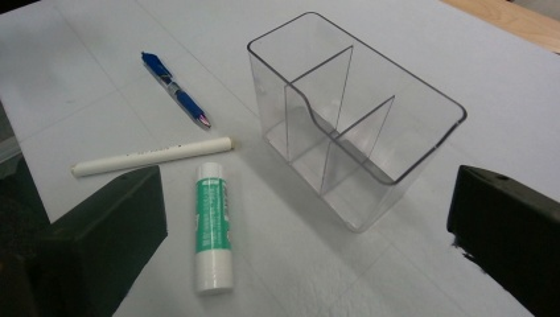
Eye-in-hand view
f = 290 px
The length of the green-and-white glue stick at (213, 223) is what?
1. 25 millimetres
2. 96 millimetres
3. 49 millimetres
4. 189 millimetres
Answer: 2. 96 millimetres
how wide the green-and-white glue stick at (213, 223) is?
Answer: 23 millimetres
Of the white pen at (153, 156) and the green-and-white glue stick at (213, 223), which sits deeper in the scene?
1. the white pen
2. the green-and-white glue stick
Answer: 1. the white pen
